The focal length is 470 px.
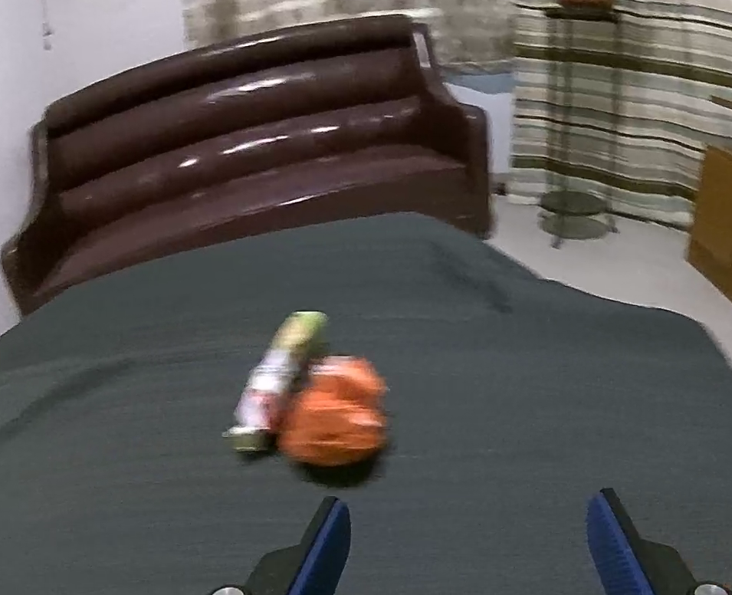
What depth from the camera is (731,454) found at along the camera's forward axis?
0.162m

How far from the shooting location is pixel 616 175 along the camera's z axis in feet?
5.761

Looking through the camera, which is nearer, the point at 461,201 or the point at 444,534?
the point at 444,534

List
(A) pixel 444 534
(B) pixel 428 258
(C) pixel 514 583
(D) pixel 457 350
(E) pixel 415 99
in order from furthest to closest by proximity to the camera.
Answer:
(E) pixel 415 99 → (B) pixel 428 258 → (D) pixel 457 350 → (A) pixel 444 534 → (C) pixel 514 583

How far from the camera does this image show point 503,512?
0.169m

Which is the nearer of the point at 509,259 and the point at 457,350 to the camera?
the point at 457,350

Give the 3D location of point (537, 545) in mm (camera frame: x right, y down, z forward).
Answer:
(63, 94, 152)

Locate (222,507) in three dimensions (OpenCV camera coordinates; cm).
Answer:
(-7.1, 9.2, 19.7)

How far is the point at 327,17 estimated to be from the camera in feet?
6.142

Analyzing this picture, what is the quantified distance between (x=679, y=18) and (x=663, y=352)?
1872 mm

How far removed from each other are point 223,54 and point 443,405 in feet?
6.638

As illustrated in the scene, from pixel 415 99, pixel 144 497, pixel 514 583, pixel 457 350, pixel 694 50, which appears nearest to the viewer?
pixel 514 583

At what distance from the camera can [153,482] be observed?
21.6 centimetres

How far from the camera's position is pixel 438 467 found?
196mm

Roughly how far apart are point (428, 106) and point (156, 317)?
1711 mm

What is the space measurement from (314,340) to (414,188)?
1.435 m

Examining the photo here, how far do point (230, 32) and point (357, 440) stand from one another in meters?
2.314

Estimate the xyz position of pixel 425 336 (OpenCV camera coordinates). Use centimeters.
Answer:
(3.6, 2.4, 28.6)

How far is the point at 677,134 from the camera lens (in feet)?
5.037

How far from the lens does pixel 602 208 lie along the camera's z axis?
1697 millimetres

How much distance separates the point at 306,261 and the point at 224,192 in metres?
1.434

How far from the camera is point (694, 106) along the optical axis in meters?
1.428

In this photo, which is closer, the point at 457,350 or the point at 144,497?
the point at 144,497
